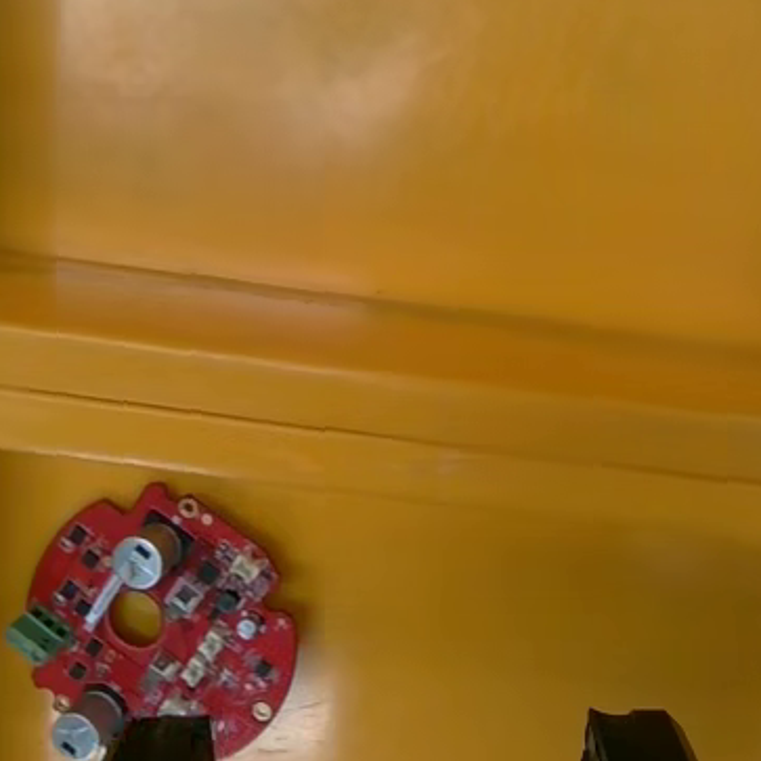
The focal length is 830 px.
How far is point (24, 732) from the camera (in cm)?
28.4
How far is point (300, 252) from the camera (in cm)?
24.3
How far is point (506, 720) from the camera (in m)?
0.276
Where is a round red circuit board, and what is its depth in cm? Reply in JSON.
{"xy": [221, 644], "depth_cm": 25.6}
